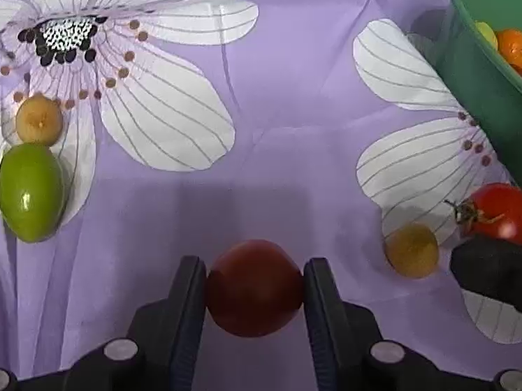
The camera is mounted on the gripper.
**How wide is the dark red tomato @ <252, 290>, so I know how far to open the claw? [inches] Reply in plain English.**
A gripper closing on the dark red tomato @ <252, 290> needs an opening of about 1.1in.

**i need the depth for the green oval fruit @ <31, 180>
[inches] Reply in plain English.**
The estimated depth of the green oval fruit @ <31, 180> from the camera is 6.6in.

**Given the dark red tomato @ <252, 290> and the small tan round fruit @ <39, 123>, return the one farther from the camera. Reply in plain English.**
Depth comparison of the dark red tomato @ <252, 290> and the small tan round fruit @ <39, 123>: the farther is the small tan round fruit.

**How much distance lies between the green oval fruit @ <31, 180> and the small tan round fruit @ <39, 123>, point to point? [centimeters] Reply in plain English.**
In the real scene, the green oval fruit @ <31, 180> and the small tan round fruit @ <39, 123> are separated by 4.2cm, point to point.

